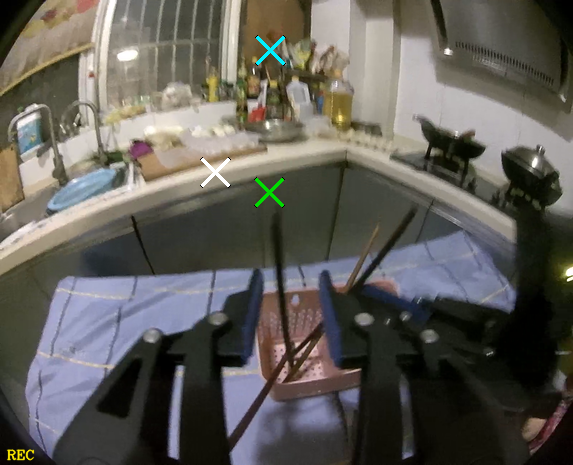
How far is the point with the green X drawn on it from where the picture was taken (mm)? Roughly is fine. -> 658
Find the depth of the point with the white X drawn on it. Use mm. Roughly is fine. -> 516
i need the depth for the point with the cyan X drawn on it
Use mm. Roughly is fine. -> 835
